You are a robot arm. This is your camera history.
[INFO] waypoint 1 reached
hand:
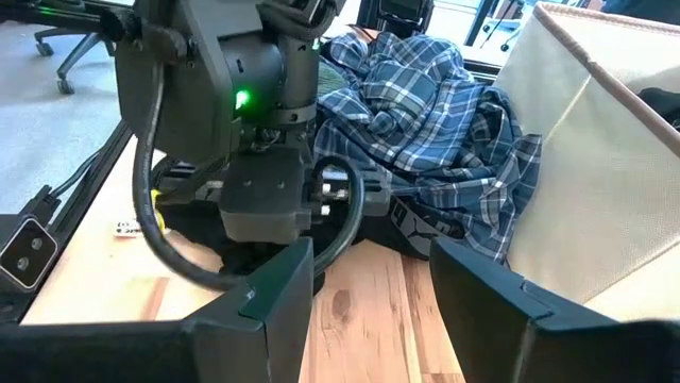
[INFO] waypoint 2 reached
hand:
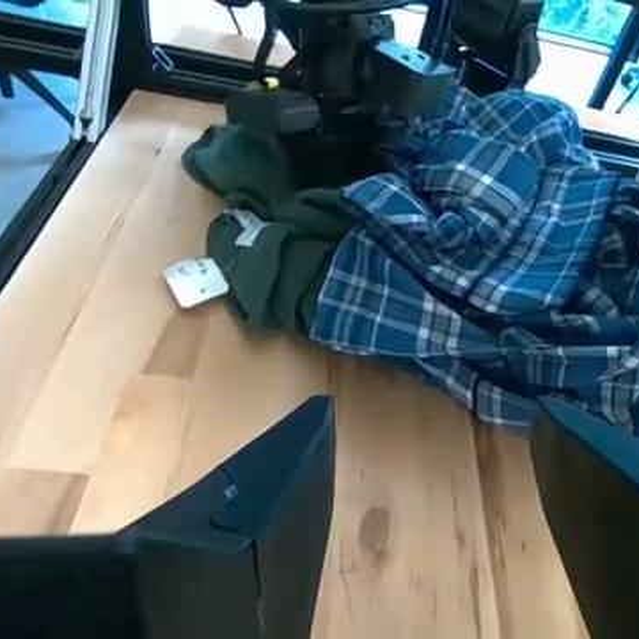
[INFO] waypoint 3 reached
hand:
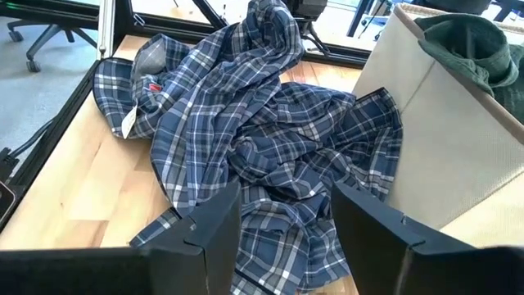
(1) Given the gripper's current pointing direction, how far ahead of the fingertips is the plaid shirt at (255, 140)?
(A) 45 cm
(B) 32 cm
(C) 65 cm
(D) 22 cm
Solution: D
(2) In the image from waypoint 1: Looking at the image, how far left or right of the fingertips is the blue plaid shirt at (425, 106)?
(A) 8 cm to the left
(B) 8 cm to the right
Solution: B
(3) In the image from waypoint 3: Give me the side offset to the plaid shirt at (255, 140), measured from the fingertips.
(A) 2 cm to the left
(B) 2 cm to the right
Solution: A
